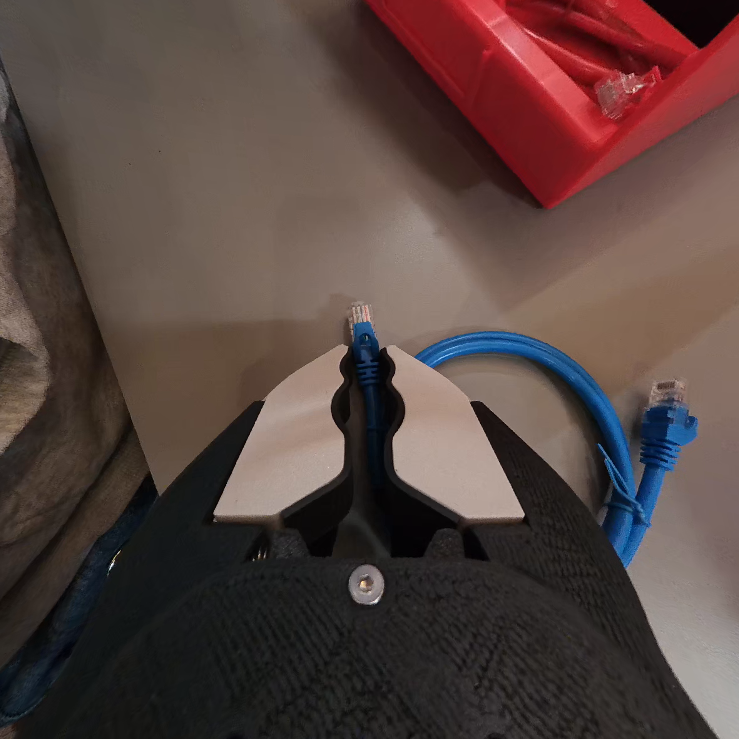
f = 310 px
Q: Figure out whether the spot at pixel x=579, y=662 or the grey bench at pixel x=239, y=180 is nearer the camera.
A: spot at pixel x=579, y=662
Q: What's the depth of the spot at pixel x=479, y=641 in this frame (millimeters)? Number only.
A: 44
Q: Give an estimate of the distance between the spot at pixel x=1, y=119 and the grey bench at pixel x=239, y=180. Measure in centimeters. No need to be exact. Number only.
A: 10
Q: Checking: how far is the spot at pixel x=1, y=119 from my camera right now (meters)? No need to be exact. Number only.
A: 0.14
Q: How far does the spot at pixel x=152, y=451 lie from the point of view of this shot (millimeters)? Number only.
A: 137
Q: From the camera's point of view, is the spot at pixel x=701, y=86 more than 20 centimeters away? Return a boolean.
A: false
